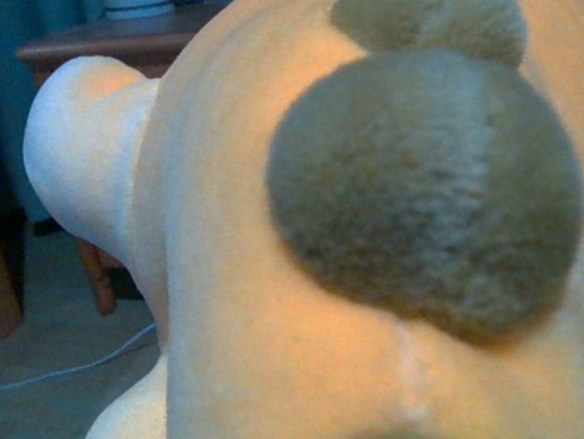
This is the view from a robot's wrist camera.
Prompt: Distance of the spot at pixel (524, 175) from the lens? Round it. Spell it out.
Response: Seven centimetres

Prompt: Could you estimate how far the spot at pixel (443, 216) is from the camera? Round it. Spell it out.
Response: Seven centimetres

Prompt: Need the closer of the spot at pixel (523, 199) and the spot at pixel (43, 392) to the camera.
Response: The spot at pixel (523, 199)

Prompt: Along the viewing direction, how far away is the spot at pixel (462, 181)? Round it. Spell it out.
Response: Seven centimetres

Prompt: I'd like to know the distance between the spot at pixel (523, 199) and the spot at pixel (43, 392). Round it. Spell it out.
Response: One hundred five centimetres

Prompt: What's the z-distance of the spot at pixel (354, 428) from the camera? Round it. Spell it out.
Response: Seven centimetres

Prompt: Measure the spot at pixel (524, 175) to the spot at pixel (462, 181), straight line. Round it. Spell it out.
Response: One centimetre

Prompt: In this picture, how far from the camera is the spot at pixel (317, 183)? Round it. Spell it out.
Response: Seven centimetres

